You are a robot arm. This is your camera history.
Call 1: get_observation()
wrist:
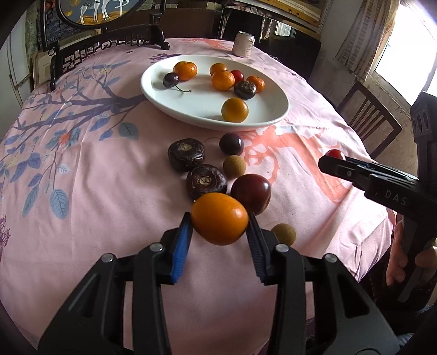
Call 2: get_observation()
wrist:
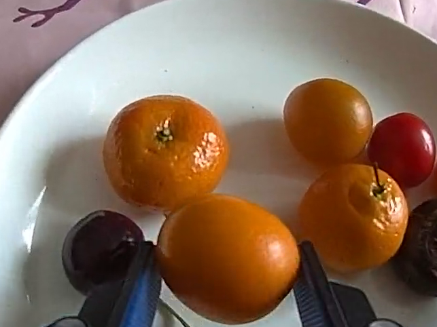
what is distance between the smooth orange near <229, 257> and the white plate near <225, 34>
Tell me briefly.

The distance is about 4.7 in.

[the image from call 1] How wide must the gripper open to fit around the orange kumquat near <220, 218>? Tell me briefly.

Looks like 1.5 in.

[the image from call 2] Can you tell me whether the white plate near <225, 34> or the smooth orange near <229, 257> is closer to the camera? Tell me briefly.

It looks like the smooth orange is nearer.

